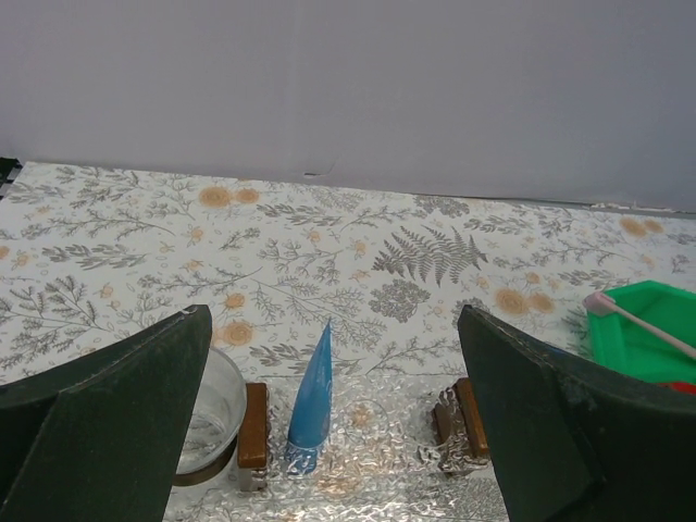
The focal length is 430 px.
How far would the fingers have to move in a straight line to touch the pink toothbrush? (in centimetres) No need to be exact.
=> ~41 cm
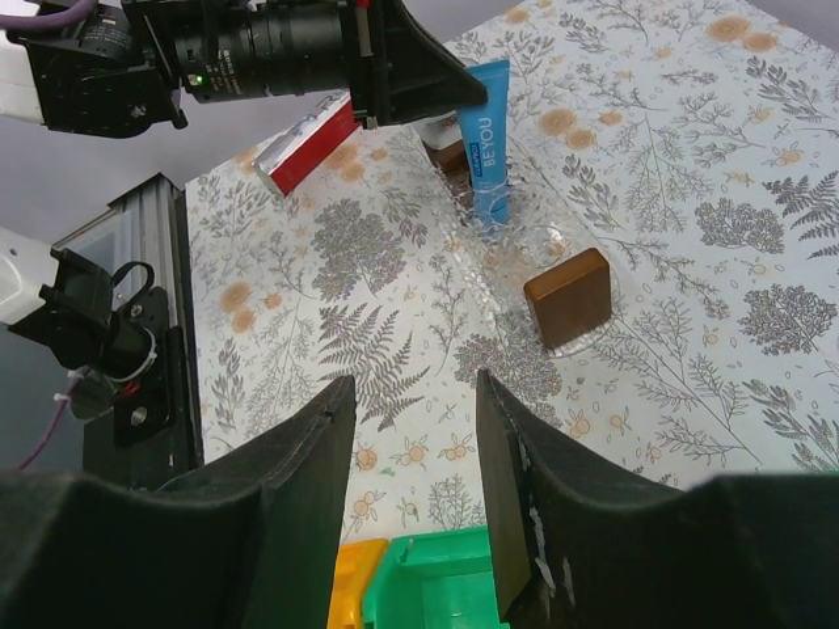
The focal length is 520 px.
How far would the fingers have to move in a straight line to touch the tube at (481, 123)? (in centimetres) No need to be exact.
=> ~30 cm
